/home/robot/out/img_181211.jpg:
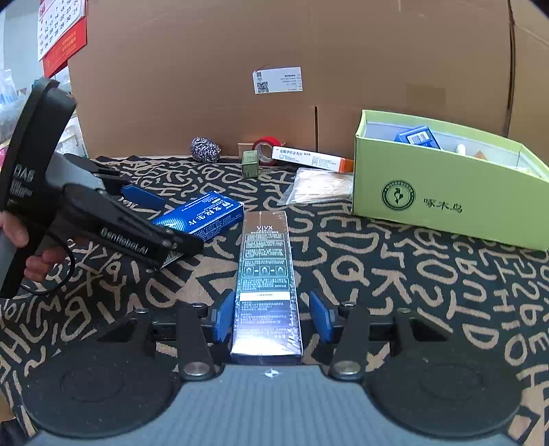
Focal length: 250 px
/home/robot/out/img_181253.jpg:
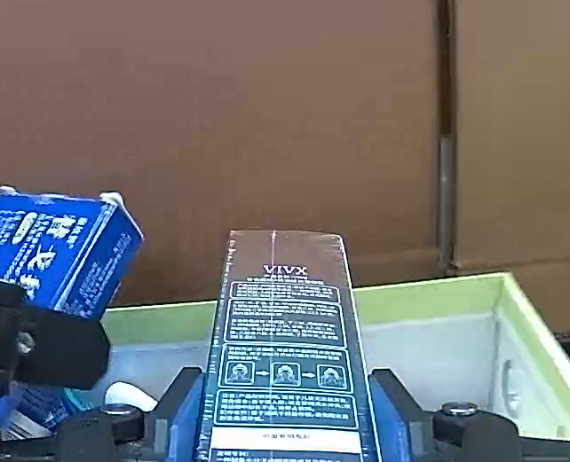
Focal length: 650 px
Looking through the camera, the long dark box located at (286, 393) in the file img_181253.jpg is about 12.1cm away.
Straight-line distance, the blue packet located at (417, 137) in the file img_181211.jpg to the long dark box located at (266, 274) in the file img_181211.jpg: 27.4cm.
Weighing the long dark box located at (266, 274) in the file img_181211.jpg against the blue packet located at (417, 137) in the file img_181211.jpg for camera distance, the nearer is the long dark box.
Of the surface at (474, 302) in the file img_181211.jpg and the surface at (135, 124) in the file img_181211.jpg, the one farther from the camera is the surface at (135, 124) in the file img_181211.jpg.
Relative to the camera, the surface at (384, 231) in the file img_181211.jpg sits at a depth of 24.2cm.
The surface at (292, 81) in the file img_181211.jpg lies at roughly 35.2cm from the camera.
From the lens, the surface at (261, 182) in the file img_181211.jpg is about 35.0cm away.
